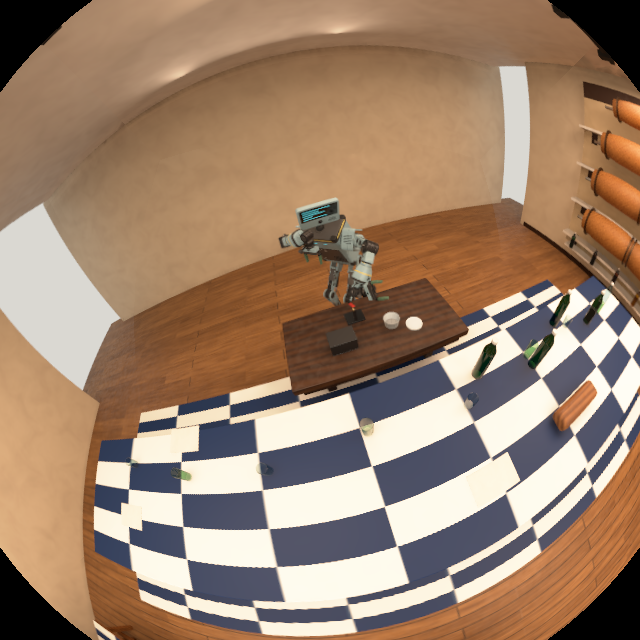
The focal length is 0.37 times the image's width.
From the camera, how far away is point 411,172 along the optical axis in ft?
11.530

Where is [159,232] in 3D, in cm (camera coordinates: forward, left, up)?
(329.8, 282.3, 153.9)

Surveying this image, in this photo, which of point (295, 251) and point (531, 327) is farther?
point (295, 251)

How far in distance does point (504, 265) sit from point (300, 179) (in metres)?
3.440

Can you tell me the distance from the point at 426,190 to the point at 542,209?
242.0 cm

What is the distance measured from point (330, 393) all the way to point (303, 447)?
1.902 ft

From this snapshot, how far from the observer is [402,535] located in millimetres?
685

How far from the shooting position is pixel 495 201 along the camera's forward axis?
4.103 m

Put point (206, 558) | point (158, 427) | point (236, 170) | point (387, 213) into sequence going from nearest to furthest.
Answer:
point (206, 558) < point (158, 427) < point (236, 170) < point (387, 213)

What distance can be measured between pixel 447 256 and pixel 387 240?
105.9 centimetres

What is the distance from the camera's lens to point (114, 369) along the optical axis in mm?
3150

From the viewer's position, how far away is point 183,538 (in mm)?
766

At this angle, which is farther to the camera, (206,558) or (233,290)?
(233,290)

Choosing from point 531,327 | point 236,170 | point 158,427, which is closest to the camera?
point 531,327

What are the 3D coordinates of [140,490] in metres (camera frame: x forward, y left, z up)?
(0.982, 1.231, -1.169)

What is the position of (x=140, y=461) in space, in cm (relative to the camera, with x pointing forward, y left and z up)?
(114.2, 129.8, -102.3)

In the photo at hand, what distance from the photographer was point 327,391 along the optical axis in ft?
5.440

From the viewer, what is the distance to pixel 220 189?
314.5 centimetres

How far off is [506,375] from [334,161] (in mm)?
3706

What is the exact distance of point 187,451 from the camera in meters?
1.173

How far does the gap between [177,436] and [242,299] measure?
249.1cm

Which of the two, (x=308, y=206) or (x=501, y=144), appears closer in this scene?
(x=308, y=206)

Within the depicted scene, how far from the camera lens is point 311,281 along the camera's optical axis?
3.370 meters
